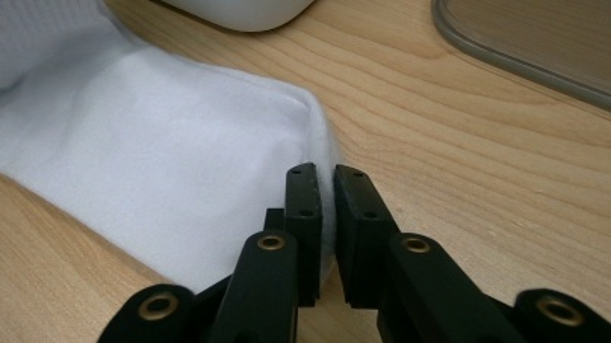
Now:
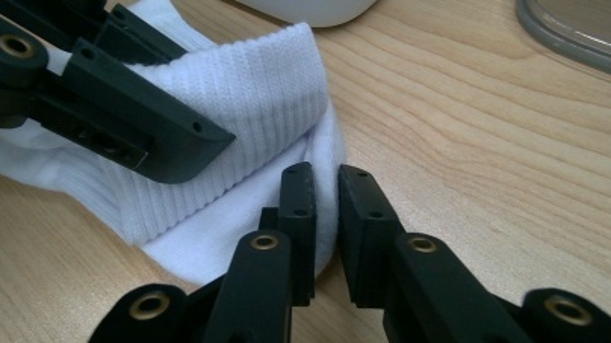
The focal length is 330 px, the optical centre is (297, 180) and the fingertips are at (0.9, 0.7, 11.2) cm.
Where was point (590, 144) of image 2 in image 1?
[486, 132]
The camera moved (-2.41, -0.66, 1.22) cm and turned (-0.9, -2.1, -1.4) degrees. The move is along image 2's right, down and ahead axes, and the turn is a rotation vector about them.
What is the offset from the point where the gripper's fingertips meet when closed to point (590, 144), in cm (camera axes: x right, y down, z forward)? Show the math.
Match in image 1: (486, 132)
Lens distortion: small
Without the rotation = (486, 132) rotated by (0.9, 2.1, 1.4) degrees = (504, 130)
Parallax in x = 504 − 590 = -86 px
Pixels from centre = 504 − 297 = 207 px
Depth = (focal length × move right − pixels from centre × move ahead) ÷ parallax = (330 × (-2.41) − 207 × 1.22) ÷ (-86) = (-795.3 − 252.54) ÷ (-86) = -1047.84 ÷ (-86) = 12.2 cm
Right of the camera ≈ 11.0 cm
Down from the camera ≈ -1.4 cm
Offset = (right, down, depth) − fingertips = (11.0, -1.4, 12.2) − (0.9, 0.7, 11.2) = (10.1, -2.1, 1.0) cm
Between the fingers? no
